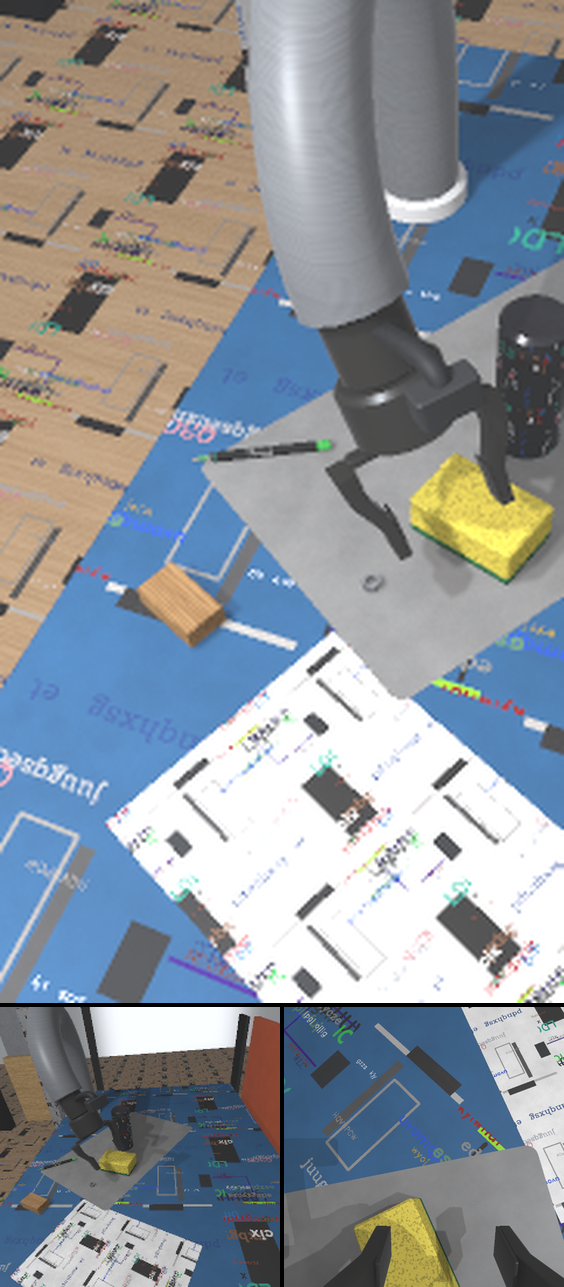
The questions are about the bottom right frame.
What is the vertical displacement of the sponge from the gripper axis in the tool frame? I need it in centimeters. Answer in JSON. Positive means up. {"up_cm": -2.2}
How much more must the gripper move forward for its fingers to be level with the sponge? I need it in centimeters. Answer in JSON. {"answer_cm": 2.4}
Looking at this frame, how far are the fingertips from the sheet of paper? I need it in centimeters. Answer in JSON. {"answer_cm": 18.5}
The sponge - right of the hand or not? Answer in JSON. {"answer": false}
